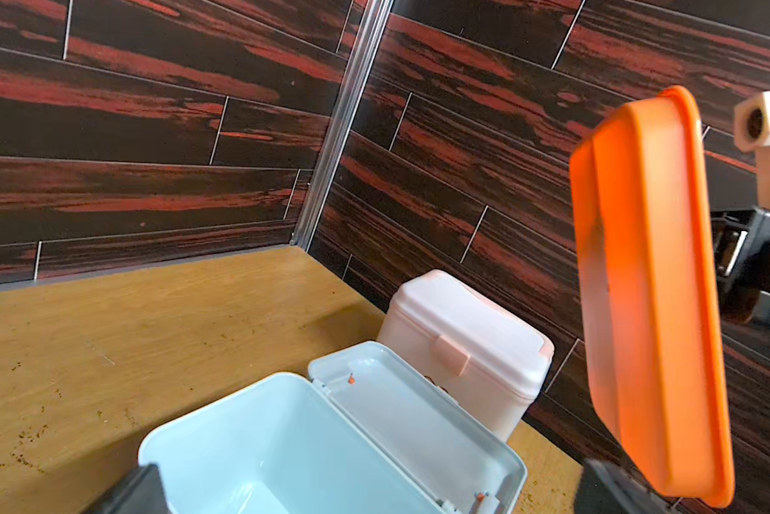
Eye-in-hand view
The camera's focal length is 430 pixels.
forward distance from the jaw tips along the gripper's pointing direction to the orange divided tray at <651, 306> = 0.129 meters
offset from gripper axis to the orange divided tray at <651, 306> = right 0.154 meters, down 0.045 meters
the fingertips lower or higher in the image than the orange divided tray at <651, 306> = lower
